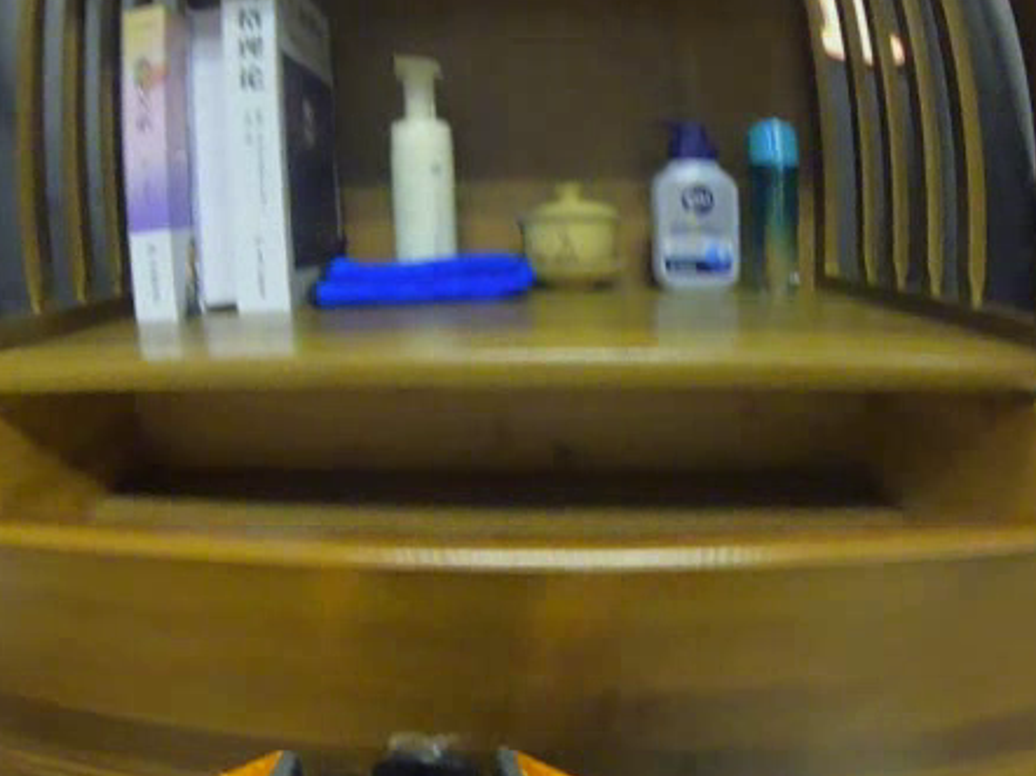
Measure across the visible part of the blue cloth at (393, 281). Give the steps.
Real size ≈ 13.2 cm
Edge pixels: (314, 285), (532, 275)
Apparent size = √((532 - 314)² + (285 - 275)²) = 218 px
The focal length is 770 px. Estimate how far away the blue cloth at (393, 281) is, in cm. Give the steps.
Depth = focal length · real size / apparent size = 770 · 13.2 / 218 = 46.6 cm
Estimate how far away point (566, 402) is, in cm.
43.5
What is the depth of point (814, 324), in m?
0.346
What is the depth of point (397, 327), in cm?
35.9
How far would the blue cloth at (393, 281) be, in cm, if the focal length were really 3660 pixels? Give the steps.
Depth = focal length · real size / apparent size = 3660 · 13.2 / 218 = 221.6 cm
